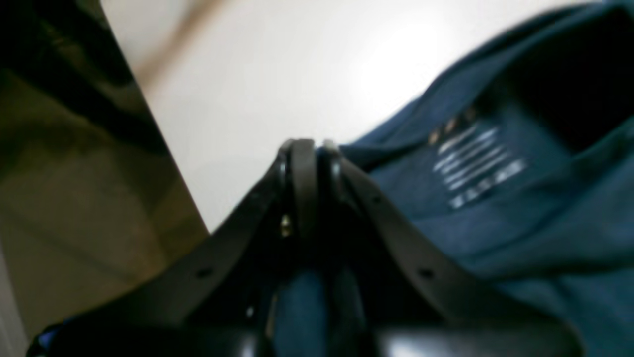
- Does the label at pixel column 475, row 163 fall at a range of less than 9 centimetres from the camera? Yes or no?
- no
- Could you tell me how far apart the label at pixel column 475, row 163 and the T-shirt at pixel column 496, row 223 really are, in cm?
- 3.3 centimetres
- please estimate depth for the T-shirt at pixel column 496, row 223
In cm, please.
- 13.8 centimetres
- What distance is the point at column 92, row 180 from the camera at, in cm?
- 102.1 centimetres
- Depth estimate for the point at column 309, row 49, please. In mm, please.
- 174 millimetres
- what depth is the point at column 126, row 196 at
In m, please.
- 0.998 metres
